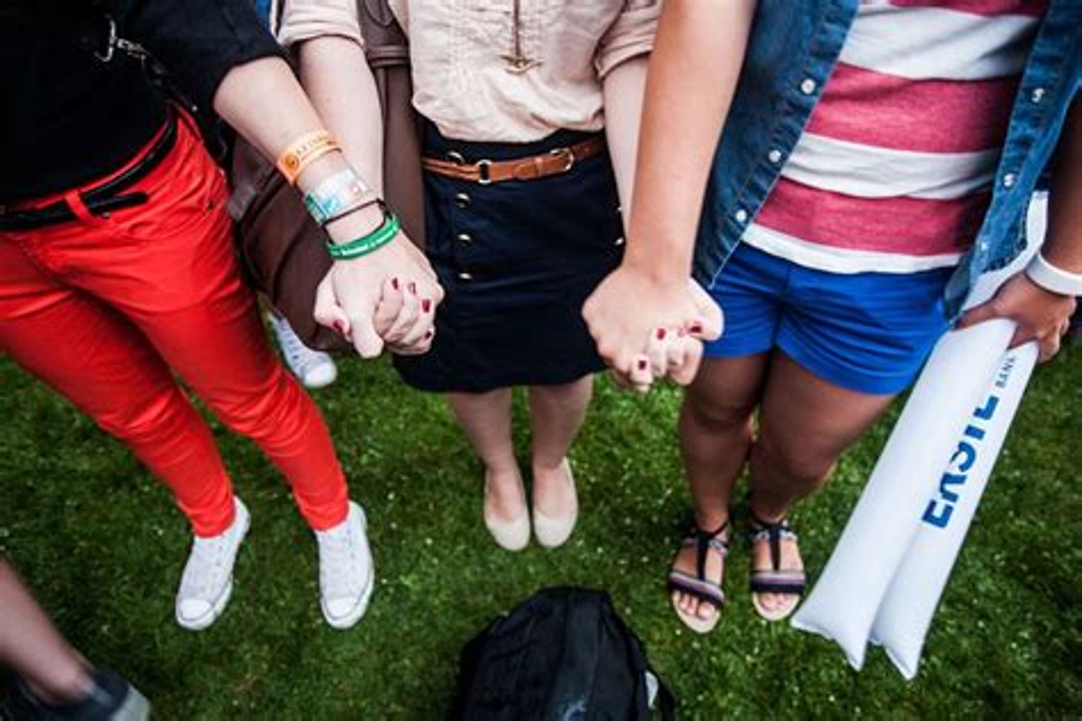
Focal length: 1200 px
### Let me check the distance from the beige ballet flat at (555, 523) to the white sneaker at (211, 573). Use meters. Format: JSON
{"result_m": 0.52}

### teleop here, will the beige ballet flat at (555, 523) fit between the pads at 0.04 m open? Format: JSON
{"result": false}

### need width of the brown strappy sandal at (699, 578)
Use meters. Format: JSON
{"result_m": 0.08}

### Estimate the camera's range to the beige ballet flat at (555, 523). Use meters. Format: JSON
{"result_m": 1.83}

